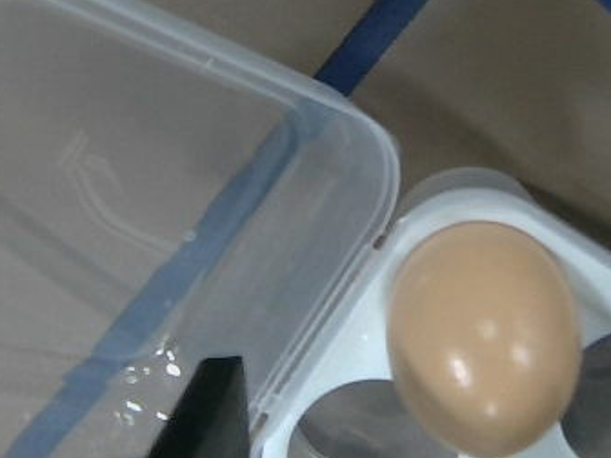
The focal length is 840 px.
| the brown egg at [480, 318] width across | 4.1 cm |
